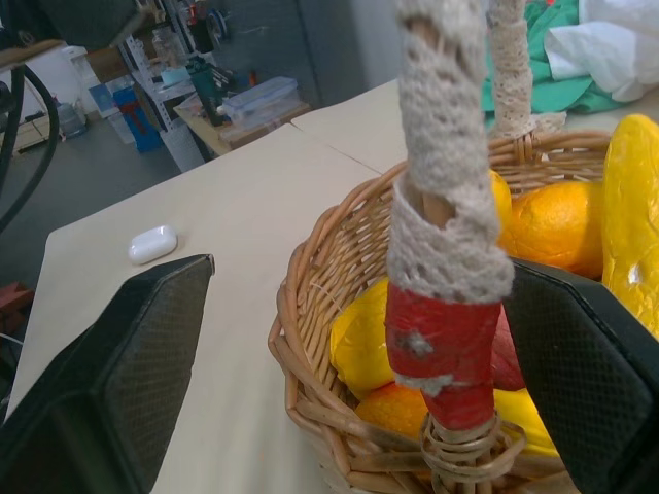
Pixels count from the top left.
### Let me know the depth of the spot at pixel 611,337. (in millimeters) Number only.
62

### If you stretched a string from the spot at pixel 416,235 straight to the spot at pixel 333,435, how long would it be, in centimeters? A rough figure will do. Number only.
8

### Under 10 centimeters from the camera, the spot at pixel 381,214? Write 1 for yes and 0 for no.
0

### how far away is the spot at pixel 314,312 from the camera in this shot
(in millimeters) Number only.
200

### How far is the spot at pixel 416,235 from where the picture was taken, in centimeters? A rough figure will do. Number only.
7

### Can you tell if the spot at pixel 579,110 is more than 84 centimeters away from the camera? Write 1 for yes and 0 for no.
0

